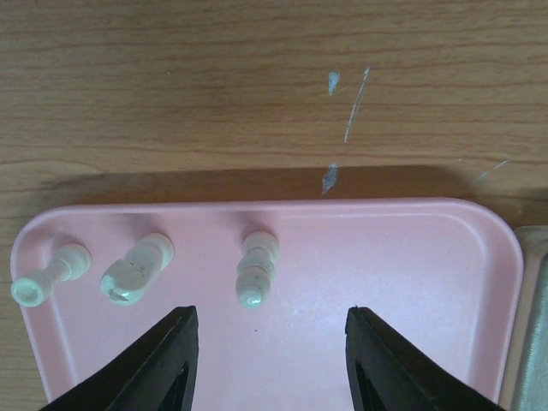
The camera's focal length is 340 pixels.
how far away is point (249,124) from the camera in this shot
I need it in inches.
About 5.4 in from the camera.

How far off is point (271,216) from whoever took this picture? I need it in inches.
Depth: 5.7 in.

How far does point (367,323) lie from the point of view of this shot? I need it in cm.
Around 7.9 cm.

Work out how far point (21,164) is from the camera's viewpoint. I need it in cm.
14.9 cm, roughly.

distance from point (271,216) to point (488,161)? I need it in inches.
3.6 in or so.

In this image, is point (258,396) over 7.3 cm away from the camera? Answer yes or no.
Yes.

